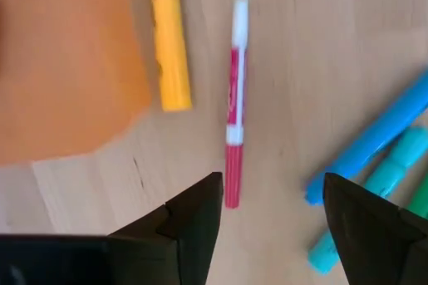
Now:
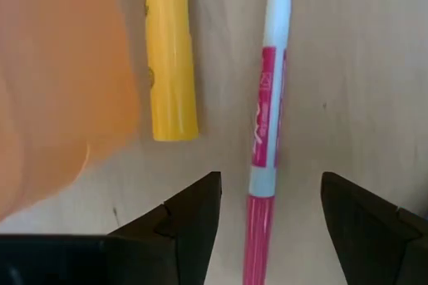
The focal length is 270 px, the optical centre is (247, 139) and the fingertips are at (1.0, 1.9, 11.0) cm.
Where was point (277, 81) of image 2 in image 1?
[241, 70]
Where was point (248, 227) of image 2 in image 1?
[227, 166]
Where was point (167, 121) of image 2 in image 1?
[171, 97]
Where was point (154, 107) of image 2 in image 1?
[162, 88]
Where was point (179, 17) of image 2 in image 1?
[176, 28]
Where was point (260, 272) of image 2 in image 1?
[236, 195]
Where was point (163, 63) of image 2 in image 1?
[166, 56]
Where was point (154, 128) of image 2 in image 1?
[163, 102]
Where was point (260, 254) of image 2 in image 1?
[236, 183]
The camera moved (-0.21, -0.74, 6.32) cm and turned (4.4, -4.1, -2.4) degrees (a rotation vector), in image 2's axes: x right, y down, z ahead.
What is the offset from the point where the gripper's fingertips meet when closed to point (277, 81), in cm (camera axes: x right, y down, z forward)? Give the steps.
Same point in image 1: (241, 70)
Lens distortion: small
Without the rotation = (241, 70) rotated by (-4.4, 4.1, 2.4) degrees = (263, 92)
Disparity in x = 263 - 277 = -14 px
Pixels from centre = 263 - 247 = 16 px
Depth = (focal length · move right - pixels from centre · move ahead) / disparity = (270 · (-0.21) - 16 · 6.32) / (-14) = (-56.7 - 101.12) / (-14) = -157.82 / (-14) = 11.3 cm
Right of the camera = (x - centre x) · depth / focal length = (277 - 247) · 11.3 / 270 = 1.3 cm
Down from the camera = (y - centre y) · depth / focal length = (81 - 139) · 11.3 / 270 = -2.4 cm
Offset = (right, down, depth) - fingertips = (1.3, -2.4, 11.3) - (1.0, 1.9, 11.0) = (0.3, -4.3, 0.3) cm
Is that point where the fingertips would close? no
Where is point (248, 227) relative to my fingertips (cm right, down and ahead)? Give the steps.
Same point in image 1: (227, 166)
Lens distortion: small
Without the rotation = (227, 166) rotated by (-4.4, 4.1, 2.4) degrees = (245, 187)
Disparity in y = 187 - 227 = -40 px
Pixels from centre = 187 - 139 = 48 px
Depth = (focal length · move down - pixels from centre · move ahead) / disparity = (270 · (-0.74) - 48 · 6.32) / (-40) = (-199.8 - 303.36) / (-40) = -503.16 / (-40) = 12.6 cm
Right of the camera = (x - centre x) · depth / focal length = (248 - 247) · 12.6 / 270 = 0.0 cm
Down from the camera = (y - centre y) · depth / focal length = (227 - 139) · 12.6 / 270 = 4.1 cm
Offset = (right, down, depth) - fingertips = (0.0, 4.1, 12.6) - (1.0, 1.9, 11.0) = (-1.0, 2.2, 1.6) cm
Is that point where the fingertips would close? no
